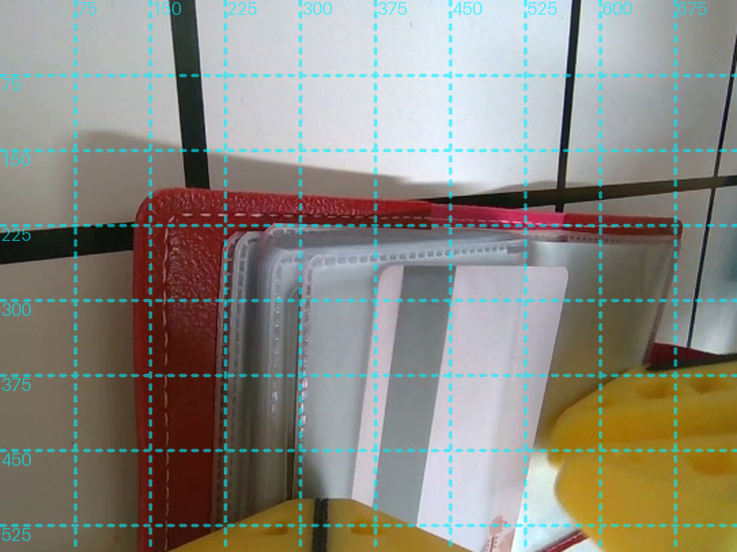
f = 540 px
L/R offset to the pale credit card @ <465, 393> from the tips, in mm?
31 mm to the right.
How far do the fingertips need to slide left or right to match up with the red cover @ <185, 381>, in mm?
20 mm to the left, more or less.
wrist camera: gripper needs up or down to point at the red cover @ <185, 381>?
Move the hand up.
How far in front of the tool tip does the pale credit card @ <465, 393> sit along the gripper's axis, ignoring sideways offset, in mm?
Still 26 mm.
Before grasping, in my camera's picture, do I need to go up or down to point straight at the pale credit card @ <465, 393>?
Go up.
